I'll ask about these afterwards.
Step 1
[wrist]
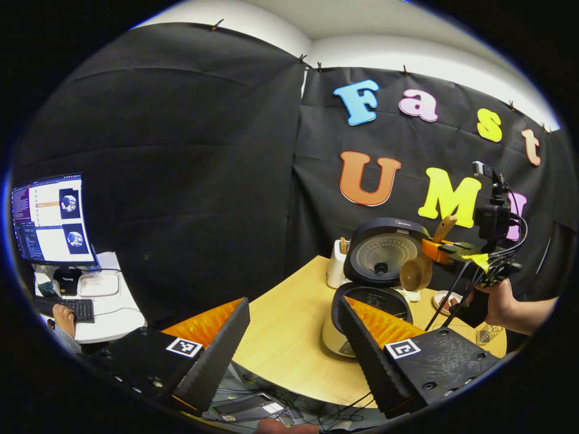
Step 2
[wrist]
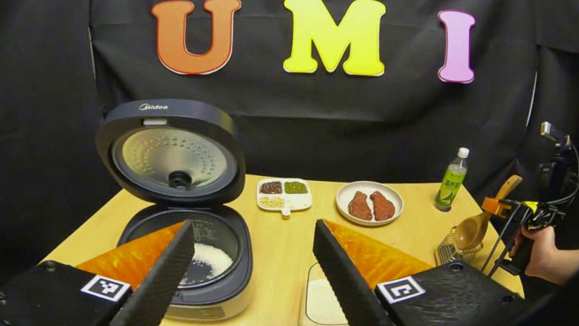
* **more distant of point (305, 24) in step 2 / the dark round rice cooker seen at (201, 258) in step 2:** point (305, 24) in step 2
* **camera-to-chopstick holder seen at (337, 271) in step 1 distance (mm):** 691
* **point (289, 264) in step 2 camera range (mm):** 501
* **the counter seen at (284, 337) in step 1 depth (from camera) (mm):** 425
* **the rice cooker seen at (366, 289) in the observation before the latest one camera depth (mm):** 490
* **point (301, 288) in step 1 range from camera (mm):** 675
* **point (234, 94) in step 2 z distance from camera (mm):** 804
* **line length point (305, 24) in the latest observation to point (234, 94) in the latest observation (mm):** 349
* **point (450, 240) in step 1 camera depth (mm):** 726
